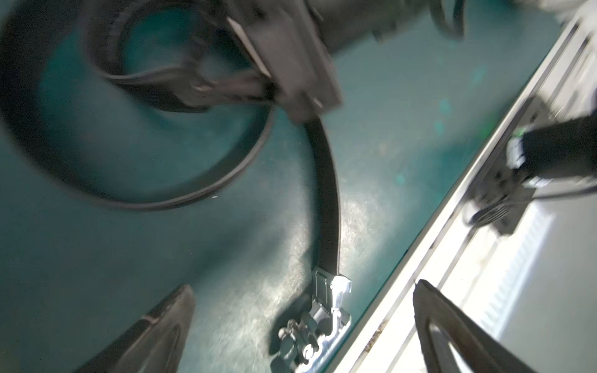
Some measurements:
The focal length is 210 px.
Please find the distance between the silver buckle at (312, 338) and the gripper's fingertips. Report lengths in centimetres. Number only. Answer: 2.8
